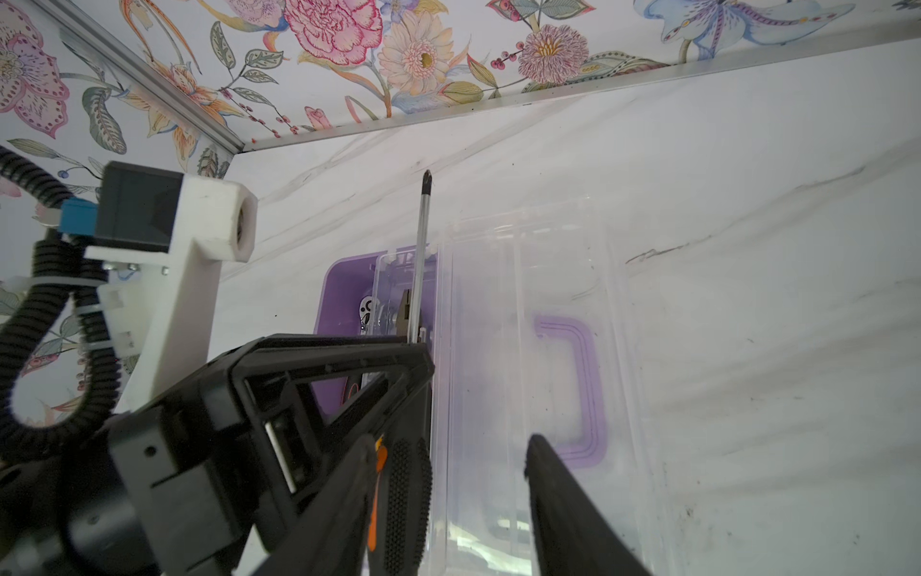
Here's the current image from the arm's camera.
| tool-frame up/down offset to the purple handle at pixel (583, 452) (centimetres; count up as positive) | -17.7 |
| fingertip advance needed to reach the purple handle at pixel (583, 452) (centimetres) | 12.6 |
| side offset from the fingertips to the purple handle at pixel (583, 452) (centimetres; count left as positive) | -12.3 |
